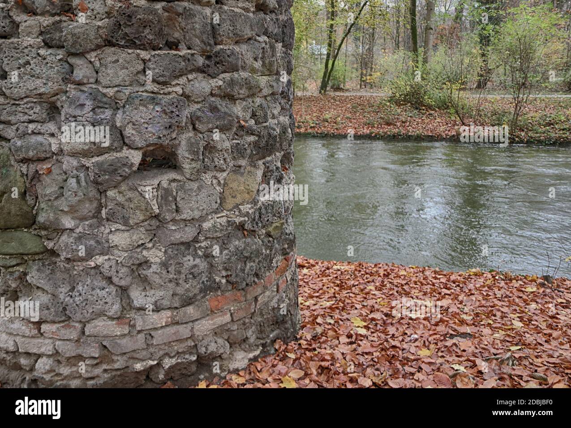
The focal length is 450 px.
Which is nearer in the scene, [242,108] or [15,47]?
[15,47]

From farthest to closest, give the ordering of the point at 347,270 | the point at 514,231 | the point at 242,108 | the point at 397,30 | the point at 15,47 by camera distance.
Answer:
the point at 397,30 > the point at 514,231 > the point at 347,270 > the point at 242,108 > the point at 15,47

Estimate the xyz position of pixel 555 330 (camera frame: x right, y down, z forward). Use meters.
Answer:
(2.23, 0.96, 3.74)

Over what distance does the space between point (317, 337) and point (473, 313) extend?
1612mm

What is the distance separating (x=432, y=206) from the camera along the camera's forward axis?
8.48 metres

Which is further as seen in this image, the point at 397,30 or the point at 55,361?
the point at 397,30

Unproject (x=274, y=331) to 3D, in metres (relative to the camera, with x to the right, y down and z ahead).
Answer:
(-0.08, 0.83, 3.19)

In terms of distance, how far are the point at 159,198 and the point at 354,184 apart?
26.2ft

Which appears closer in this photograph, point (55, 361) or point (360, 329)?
point (55, 361)

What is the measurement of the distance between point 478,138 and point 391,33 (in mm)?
9411

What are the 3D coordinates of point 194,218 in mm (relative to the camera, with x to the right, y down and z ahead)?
(-525, 25, 2596)

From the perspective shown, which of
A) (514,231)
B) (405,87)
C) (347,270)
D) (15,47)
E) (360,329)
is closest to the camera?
(15,47)

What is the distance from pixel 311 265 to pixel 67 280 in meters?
3.83

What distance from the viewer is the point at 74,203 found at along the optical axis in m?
2.41

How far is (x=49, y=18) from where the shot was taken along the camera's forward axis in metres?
2.28

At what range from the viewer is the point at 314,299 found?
15.2 feet

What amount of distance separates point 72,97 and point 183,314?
1.33 meters

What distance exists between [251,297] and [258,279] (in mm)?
125

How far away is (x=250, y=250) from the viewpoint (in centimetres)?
289

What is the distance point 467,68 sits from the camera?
51.5ft

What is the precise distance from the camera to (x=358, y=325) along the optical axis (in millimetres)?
3779

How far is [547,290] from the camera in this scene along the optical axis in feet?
16.0

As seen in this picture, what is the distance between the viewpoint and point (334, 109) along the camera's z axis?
1923 cm
